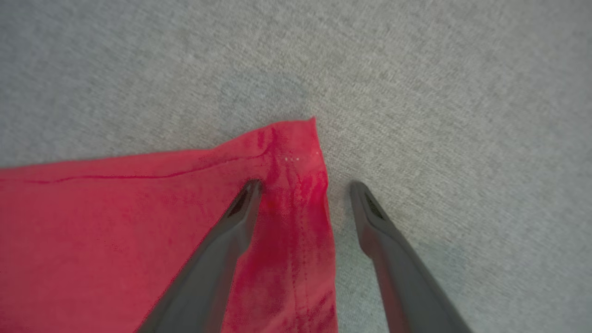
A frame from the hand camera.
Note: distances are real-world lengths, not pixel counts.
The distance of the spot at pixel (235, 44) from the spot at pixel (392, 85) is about 65 mm.
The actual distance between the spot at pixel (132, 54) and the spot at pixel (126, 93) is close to 15 mm.
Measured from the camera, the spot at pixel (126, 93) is 90 mm away.
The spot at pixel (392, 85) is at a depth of 94 mm.
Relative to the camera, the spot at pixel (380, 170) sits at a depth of 98 mm.
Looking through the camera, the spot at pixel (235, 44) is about 89 mm away.
